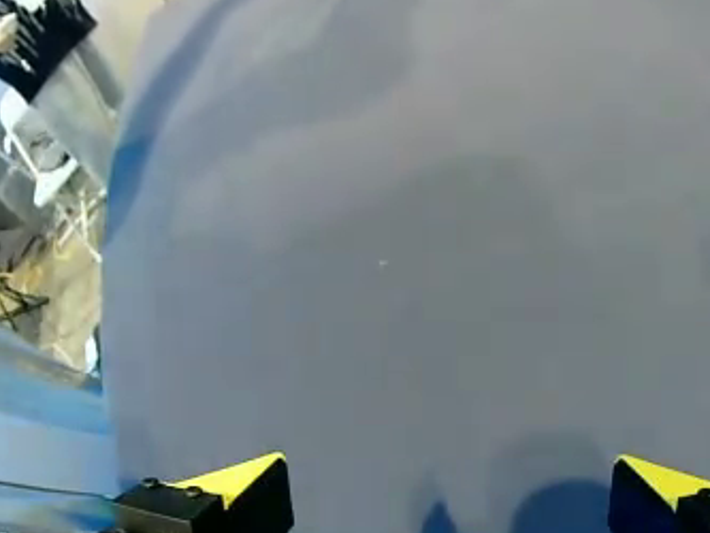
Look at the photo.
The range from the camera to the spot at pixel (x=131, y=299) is 41.6 centimetres.
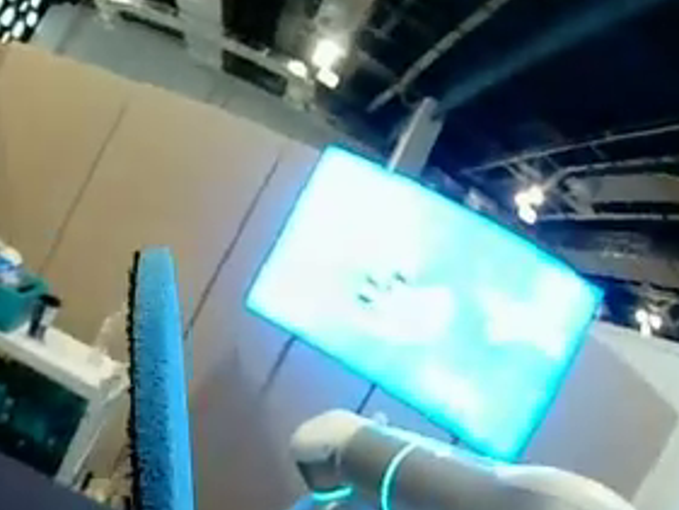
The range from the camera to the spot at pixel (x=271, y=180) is 222.3 centimetres.
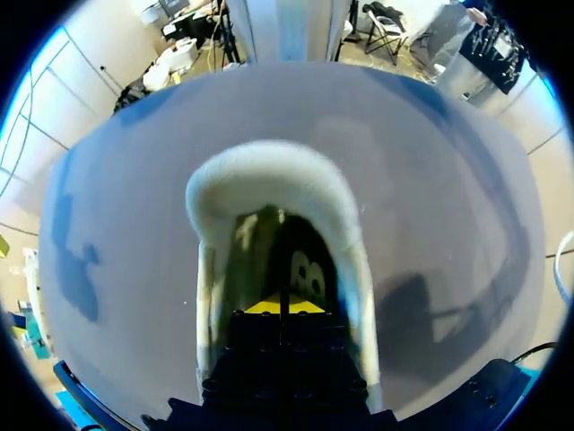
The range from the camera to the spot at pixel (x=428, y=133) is 17.2 centimetres.
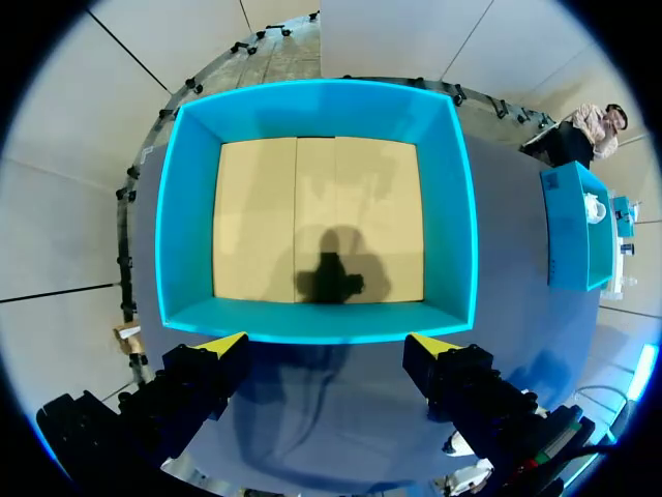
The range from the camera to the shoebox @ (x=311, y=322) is 24.7 centimetres.
